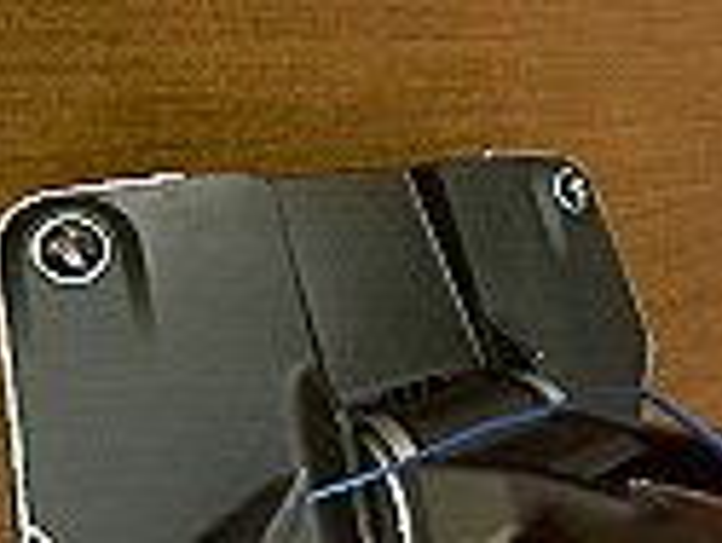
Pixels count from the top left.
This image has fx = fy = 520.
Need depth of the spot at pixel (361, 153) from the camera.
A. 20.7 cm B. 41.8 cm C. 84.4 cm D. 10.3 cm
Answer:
C
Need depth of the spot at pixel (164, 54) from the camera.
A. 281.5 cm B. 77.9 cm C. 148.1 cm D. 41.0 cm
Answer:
B
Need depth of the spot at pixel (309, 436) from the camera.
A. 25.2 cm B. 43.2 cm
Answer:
B
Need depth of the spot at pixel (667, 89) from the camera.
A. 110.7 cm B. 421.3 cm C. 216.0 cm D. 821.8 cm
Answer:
A
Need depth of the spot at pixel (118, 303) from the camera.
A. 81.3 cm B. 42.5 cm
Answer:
B
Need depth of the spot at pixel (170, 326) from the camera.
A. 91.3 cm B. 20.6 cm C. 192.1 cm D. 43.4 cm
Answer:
D
